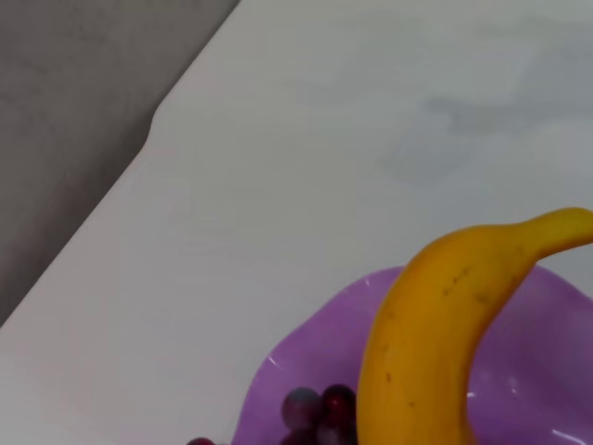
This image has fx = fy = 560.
How far away does the surface at 142,158 sit from the point where this was shot (mm)? 526 millimetres
Report the depth value at the surface at 488,427. (Unit: mm) 264 millimetres
distance camera the surface at 16,137
(Unit: mm) 488 millimetres
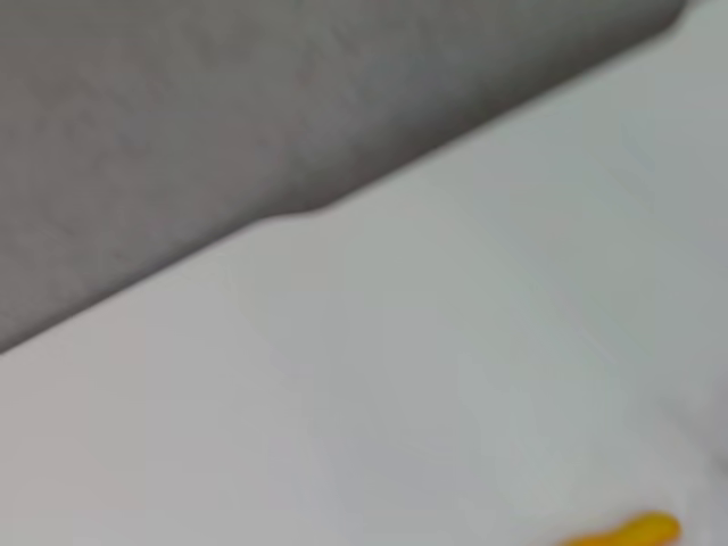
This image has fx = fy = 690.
How far away does the surface at 115,36 sit from the point where this was shot (mm)? 412 millimetres
Report the depth value at the surface at 360,185. (Unit: mm) 536 millimetres
distance camera the banana at 637,530
(Unit: mm) 297 millimetres
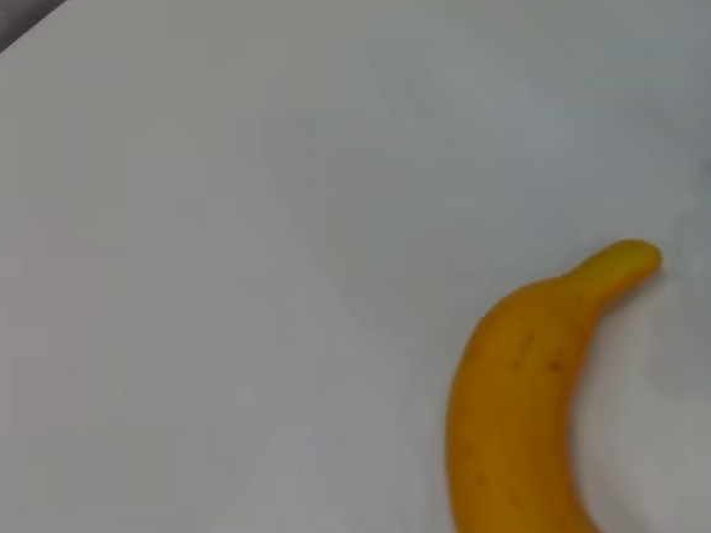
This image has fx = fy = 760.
How far away does the banana at 521,419 sit from the point where this was shot (mm)? 207 millimetres
Report the depth value at the surface at 164,297. (Unit: mm) 310 millimetres
distance camera the surface at 292,193
(Unit: mm) 308 millimetres
